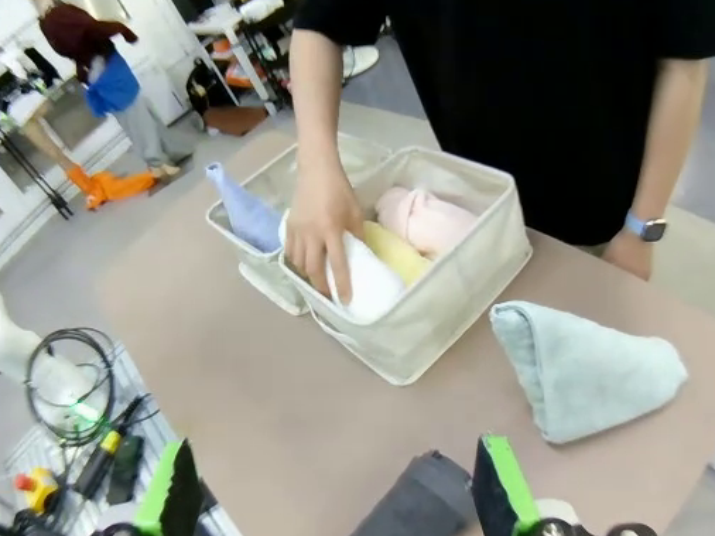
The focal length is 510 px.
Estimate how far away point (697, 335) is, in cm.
52.6
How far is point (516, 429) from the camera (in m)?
0.560
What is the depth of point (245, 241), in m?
0.829
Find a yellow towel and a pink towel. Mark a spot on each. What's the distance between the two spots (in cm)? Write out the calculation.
Yellow towel: pixel (389, 245), depth ≈ 71.3 cm
Pink towel: pixel (433, 224), depth ≈ 70.4 cm
Offset in the image plane ≈ 6.8 cm
Depth offset = 71.3 - 70.4 = 0.9 cm
Straight-line distance = sqrt(offset in the image plane^2 + depth offset^2) = sqrt(6.8^2 + 0.9^2) = 6.9 cm
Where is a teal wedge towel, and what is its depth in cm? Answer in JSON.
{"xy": [589, 378], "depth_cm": 45.7}
